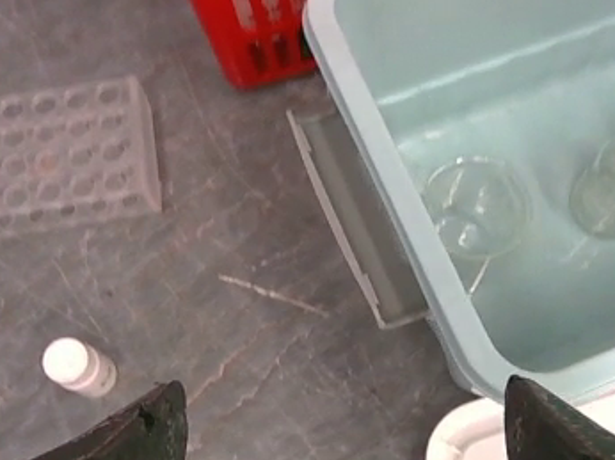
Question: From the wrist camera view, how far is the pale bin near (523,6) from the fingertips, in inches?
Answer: 11.9 inches in a straight line.

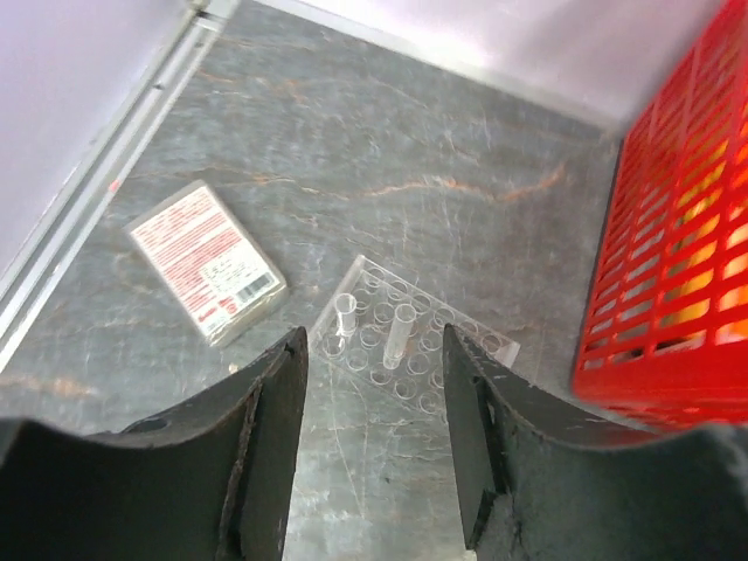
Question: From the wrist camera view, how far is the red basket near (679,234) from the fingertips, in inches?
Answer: 7.9 inches in a straight line.

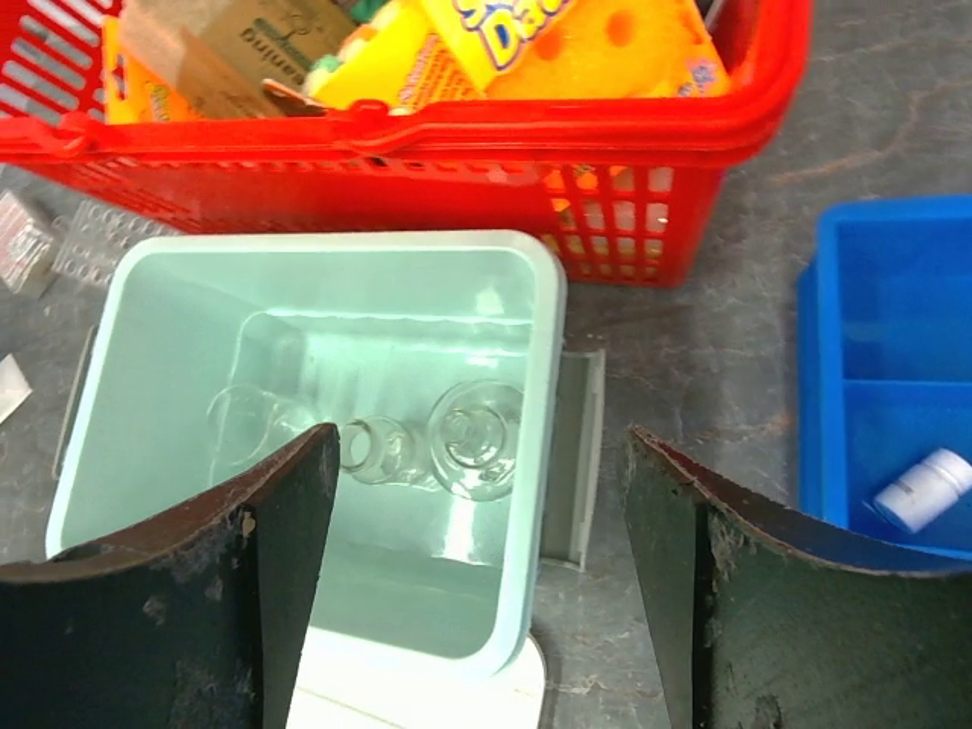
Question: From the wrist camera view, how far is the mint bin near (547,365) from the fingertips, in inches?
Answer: 5.2 inches in a straight line.

